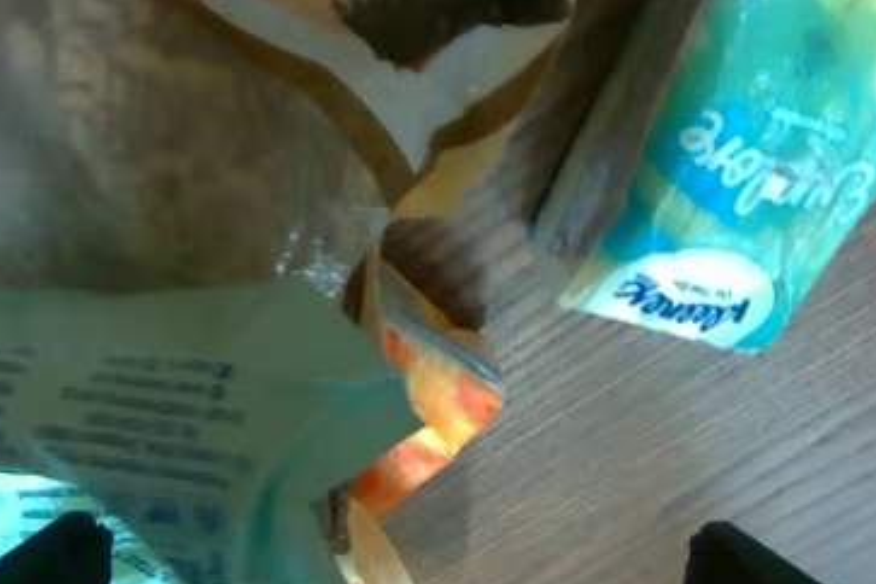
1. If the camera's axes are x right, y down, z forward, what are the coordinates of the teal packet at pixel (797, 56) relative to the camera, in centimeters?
(6.1, -3.4, 12.4)
